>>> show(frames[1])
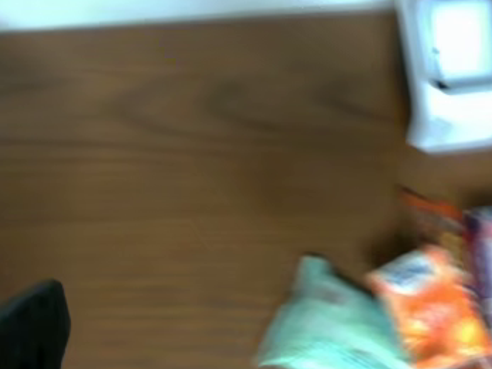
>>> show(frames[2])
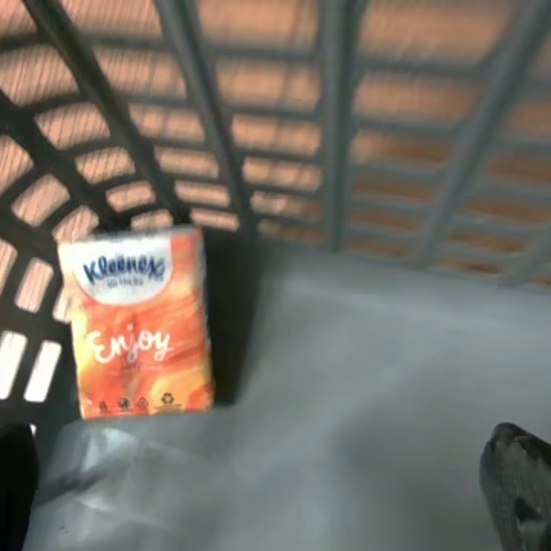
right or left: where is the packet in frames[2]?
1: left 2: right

1

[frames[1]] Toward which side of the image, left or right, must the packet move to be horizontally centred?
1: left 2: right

1

